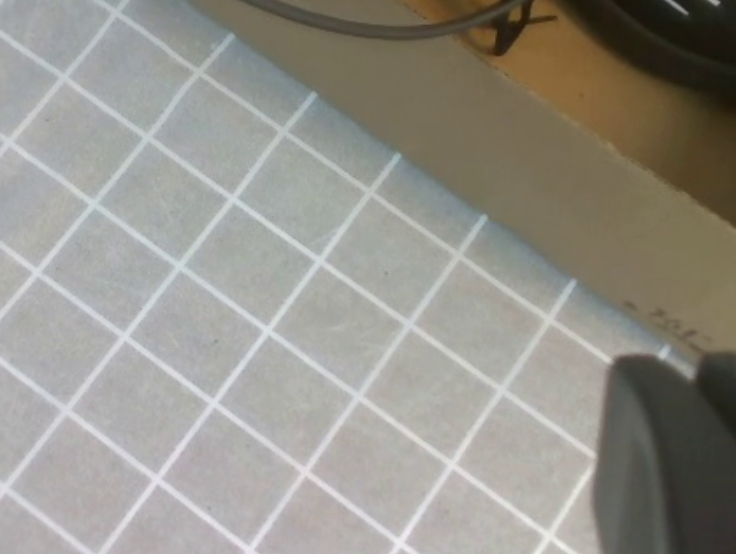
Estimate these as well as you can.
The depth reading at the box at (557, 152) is 38.3 cm.
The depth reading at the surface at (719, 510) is 9.1 cm.
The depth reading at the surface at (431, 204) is 48.2 cm.
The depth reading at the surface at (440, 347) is 46.7 cm.
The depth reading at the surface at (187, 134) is 47.5 cm.
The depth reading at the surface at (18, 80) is 47.1 cm.
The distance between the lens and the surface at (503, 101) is 37.5 cm.
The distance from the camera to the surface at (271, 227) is 47.0 cm.
